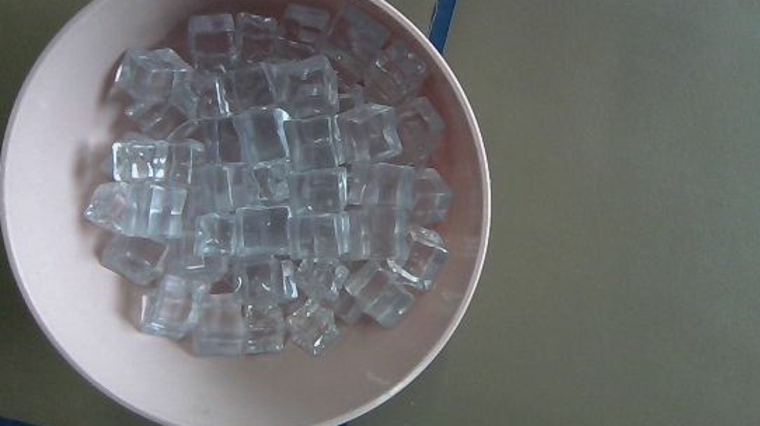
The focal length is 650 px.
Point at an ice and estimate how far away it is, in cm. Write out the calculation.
Position in the image: (132, 257)
Opposite edges: (103, 248), (163, 268)
Apparent size = √((163 - 103)² + (268 - 248)²) = 63 px
Physical size ≈ 3.1 cm
Depth = focal length · physical size / apparent size = 650 · 3.1 / 63 = 32.0 cm
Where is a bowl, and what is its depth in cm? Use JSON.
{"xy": [288, 394], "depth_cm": 30.5}
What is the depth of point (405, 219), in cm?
31.3
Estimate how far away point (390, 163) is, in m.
0.311
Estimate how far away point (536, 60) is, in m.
0.356
